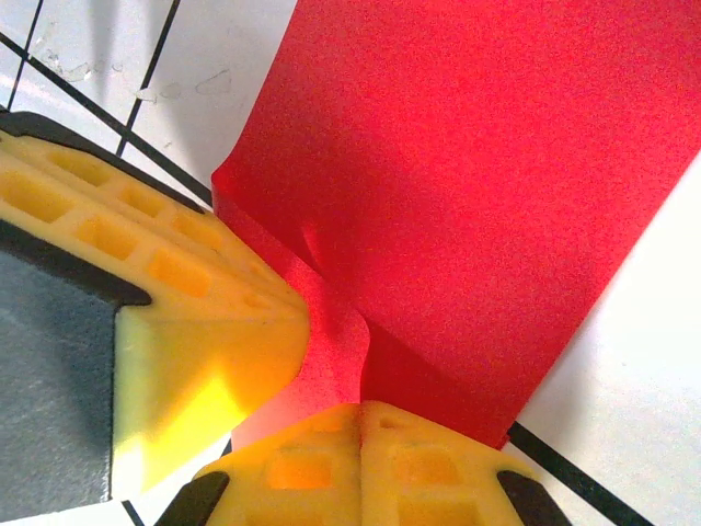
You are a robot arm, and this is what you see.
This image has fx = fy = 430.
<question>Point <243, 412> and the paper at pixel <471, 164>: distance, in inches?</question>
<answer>2.6 inches.</answer>
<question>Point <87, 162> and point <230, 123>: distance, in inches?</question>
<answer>1.9 inches.</answer>
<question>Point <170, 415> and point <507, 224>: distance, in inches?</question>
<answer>2.7 inches.</answer>
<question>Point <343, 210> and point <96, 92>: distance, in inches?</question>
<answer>5.0 inches.</answer>
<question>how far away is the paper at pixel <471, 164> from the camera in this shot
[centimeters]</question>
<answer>8.7 centimeters.</answer>
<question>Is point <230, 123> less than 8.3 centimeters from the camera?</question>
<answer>No.</answer>
